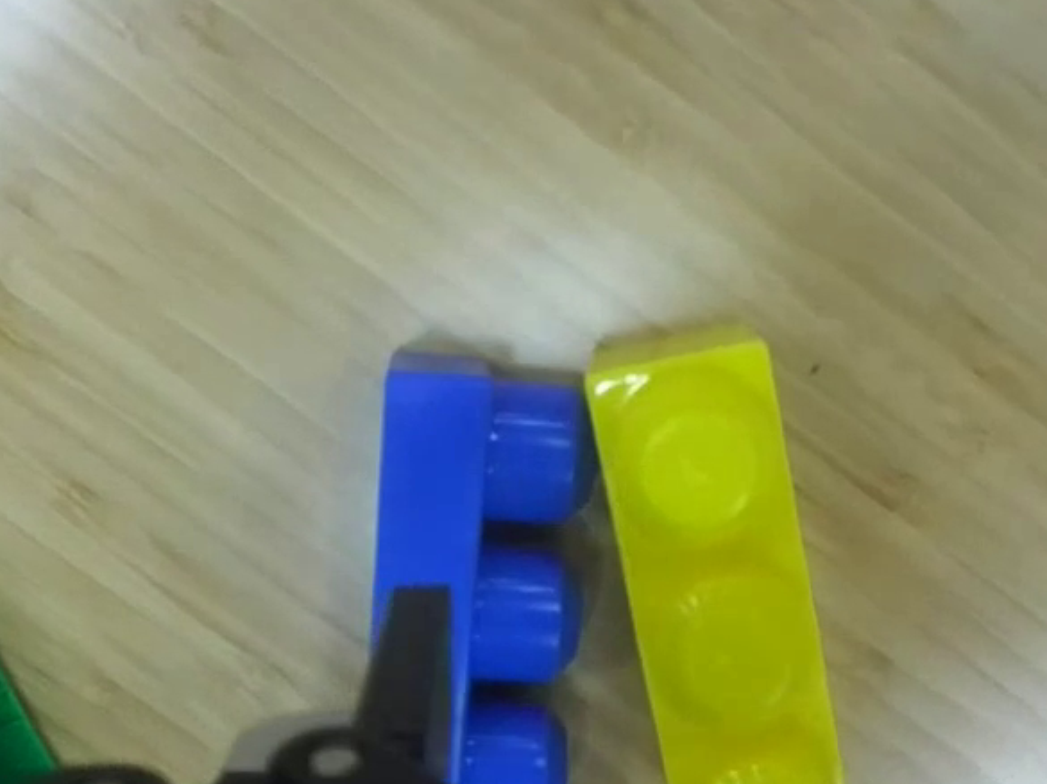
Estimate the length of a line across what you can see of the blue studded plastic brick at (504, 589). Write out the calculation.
True span: about 3.5 cm
Edges: (375, 579), (578, 596)
Apparent span = sqrt((578 - 375)^2 + (596 - 579)^2) = 204 px
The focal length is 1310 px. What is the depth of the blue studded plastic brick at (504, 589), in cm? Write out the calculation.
Depth = focal length * true span / apparent span = 1310 * 3.5 / 204 = 22.5 cm
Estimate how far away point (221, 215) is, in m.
0.255
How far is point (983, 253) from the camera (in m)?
0.248
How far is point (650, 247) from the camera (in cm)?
25.1
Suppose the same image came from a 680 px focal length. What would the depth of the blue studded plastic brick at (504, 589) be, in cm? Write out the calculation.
Depth = focal length * true span / apparent span = 680 * 3.5 / 204 = 11.7 cm
